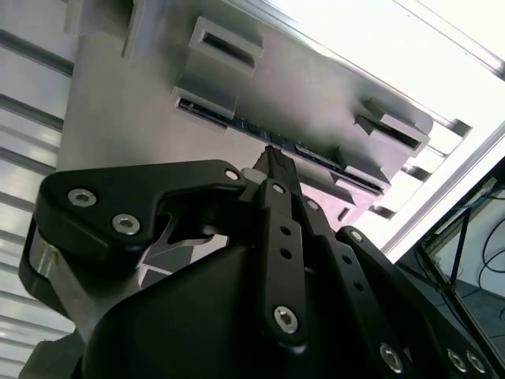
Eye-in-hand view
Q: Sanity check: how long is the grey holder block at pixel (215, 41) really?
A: It comes to about 3.5 centimeters.
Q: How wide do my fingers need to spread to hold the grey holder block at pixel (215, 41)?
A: 1.5 centimeters wide.
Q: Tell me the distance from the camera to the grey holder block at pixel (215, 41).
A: Roughly 15.9 centimeters from the viewpoint.
